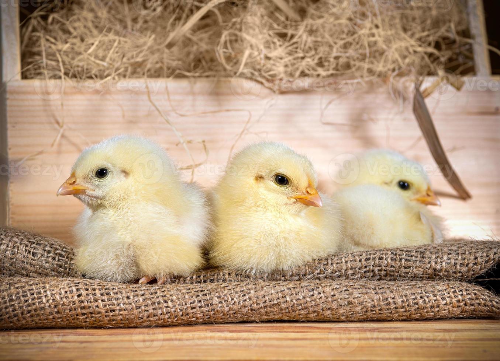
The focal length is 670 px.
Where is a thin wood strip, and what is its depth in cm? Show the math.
Location: (436, 144)
Edge pixels: (415, 86), (462, 198)
Size in the image = √((462 - 415)² + (198 - 86)²) = 121 px
Physical size ≈ 7.0 cm
Distance = focal length × physical size / size in the image = 670 × 7.0 / 121 = 38.8 cm
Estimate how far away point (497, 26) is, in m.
0.463
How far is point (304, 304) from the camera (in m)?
0.278
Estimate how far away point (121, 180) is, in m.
0.290
